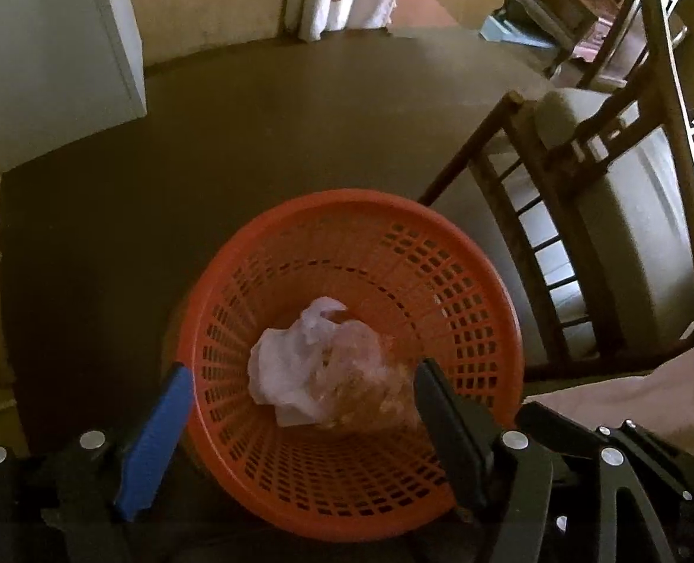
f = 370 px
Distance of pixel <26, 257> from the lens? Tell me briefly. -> From the lens, pixel <26, 257> is about 63.3 centimetres away.
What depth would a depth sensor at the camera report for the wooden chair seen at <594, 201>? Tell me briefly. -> The distance between the lens and the wooden chair seen at <594, 201> is 44.6 centimetres.
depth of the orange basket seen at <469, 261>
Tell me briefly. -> The orange basket seen at <469, 261> is at a depth of 23.9 centimetres.
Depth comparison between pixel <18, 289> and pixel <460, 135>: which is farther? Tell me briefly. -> Out of pixel <18, 289> and pixel <460, 135>, the one further from the camera is pixel <460, 135>.
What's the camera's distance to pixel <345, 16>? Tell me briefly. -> The range from the camera to pixel <345, 16> is 118.1 centimetres.
